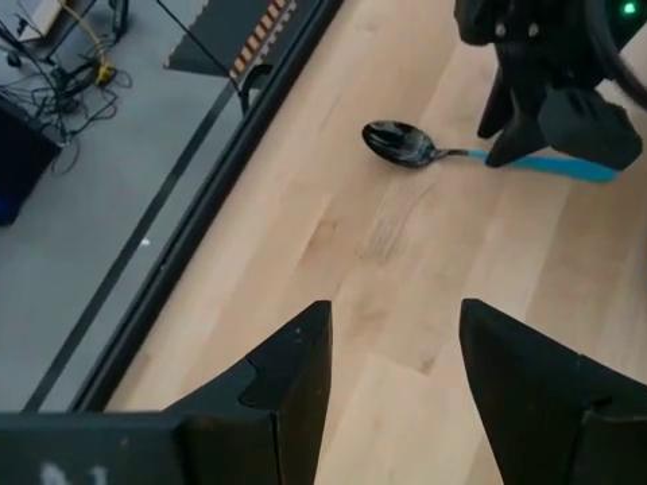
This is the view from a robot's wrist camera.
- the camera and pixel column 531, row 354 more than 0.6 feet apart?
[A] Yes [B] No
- B
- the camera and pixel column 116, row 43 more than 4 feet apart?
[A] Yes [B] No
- A
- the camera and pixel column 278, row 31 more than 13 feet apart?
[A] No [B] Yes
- A
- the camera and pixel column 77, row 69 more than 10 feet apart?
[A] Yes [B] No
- B
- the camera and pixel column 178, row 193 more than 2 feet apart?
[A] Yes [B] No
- A
